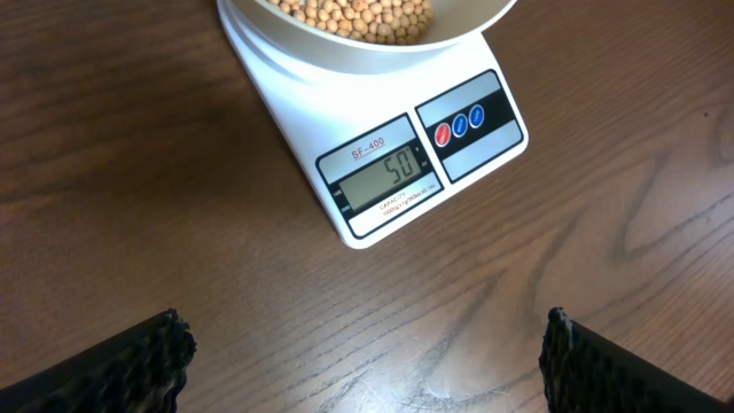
Can you confirm the jaws are lined up with the scale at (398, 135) to within 0.97 cm? Answer yes or no. No
If the hand keeps moving straight where it points, how far until the fingertips are level with the display? Give it in centimeters. No need to be exact. Just the number. 15
After a 7 cm push forward along its pointing axis, is the end effector still shy of the scale? Answer yes or no. Yes
How should I move, left or right, to get my gripper in line with the display? right
